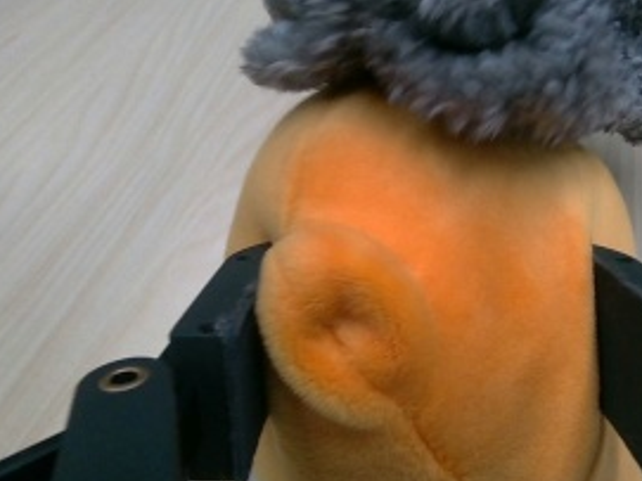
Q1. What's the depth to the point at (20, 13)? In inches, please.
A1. 17.4 inches.

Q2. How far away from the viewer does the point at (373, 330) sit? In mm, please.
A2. 75 millimetres.

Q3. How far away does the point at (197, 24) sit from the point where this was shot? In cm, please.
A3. 38.8 centimetres.

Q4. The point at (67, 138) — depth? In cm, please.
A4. 32.1 centimetres.

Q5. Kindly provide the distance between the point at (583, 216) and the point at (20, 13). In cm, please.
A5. 48.8 centimetres.

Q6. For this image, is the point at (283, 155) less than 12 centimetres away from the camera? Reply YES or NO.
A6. YES.

